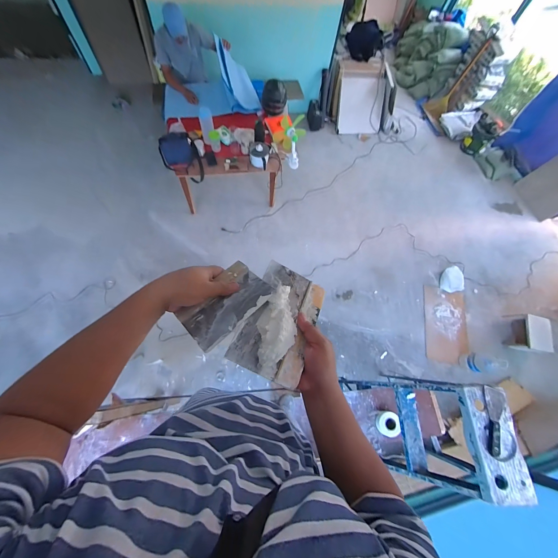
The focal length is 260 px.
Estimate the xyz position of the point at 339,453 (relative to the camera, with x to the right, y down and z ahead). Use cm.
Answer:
(8.9, 25.8, 37.8)

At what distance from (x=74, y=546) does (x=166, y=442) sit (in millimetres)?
105

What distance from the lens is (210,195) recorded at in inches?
98.64

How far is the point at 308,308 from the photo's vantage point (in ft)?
1.472

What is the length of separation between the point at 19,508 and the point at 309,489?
238 millimetres

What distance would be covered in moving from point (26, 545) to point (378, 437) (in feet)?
4.616

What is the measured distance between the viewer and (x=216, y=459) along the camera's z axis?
0.884 feet

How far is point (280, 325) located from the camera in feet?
1.287

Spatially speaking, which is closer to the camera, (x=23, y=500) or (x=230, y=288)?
(x=23, y=500)

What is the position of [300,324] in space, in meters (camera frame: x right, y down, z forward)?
(0.035, 0.074, 0.415)

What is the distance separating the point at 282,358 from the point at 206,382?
1884 millimetres

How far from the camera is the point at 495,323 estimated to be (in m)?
2.192

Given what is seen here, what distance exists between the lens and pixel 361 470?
1.196 feet

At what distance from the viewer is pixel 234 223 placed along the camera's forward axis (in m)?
2.597

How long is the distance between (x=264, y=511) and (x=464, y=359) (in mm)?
2441

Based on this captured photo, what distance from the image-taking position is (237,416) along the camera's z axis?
36.7cm

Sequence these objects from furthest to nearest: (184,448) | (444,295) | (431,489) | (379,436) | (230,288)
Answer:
1. (444,295)
2. (431,489)
3. (379,436)
4. (230,288)
5. (184,448)

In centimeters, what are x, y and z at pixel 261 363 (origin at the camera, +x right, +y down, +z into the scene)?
(-2.7, 12.6, 37.9)

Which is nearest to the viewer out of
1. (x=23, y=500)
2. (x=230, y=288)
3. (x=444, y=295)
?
(x=23, y=500)

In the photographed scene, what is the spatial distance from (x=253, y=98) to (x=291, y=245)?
4.448ft

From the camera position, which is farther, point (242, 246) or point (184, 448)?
point (242, 246)

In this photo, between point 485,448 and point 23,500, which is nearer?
point 23,500

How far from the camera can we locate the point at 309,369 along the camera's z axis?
0.392 m
